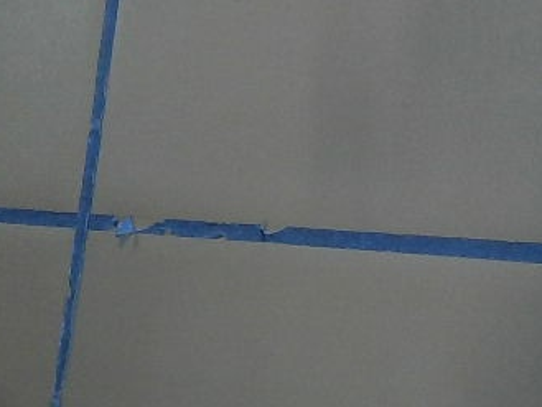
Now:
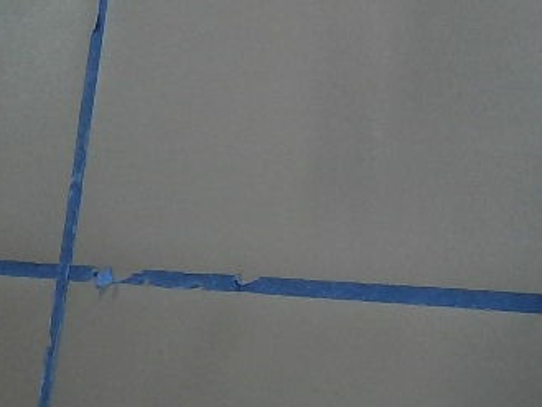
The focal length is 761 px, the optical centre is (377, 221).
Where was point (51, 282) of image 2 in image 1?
[70, 231]
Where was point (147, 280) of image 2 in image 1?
[169, 230]
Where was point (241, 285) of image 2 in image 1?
[266, 235]
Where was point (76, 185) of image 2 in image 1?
[95, 132]
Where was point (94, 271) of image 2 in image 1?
[114, 220]
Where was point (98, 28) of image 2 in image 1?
out of view
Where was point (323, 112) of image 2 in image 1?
[353, 57]
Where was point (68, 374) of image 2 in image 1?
[88, 325]
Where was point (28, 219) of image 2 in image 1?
[46, 167]
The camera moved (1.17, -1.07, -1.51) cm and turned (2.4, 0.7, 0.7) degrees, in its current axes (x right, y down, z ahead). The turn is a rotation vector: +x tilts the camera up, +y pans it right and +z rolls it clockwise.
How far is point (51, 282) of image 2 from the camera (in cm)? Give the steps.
In image 1: (70, 231)
Lens distortion: small
Without the rotation = (70, 231) rotated by (-2.4, -0.7, -0.7) degrees = (59, 267)
Parallax in y = 267 - 282 = -15 px
Pixels from centre = 267 - 221 = 46 px
Depth = (focal length × move down - pixels from centre × move ahead) / parallax = (761 × (-1.07) - 46 × (-1.51)) / (-15) = (-814.27 - (-69.46)) / (-15) = -744.81 / (-15) = 49.7 cm
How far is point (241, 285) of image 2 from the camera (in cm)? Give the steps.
In image 1: (266, 235)
Lens distortion: small
Without the rotation = (266, 235) rotated by (-2.4, -0.7, -0.7) degrees = (257, 268)
Parallax in y = 268 - 285 = -17 px
Pixels from centre = 268 - 221 = 47 px
Depth = (focal length × move down - pixels from centre × move ahead) / parallax = (761 × (-1.07) - 47 × (-1.51)) / (-17) = (-814.27 - (-70.97)) / (-17) = -743.3 / (-17) = 43.7 cm
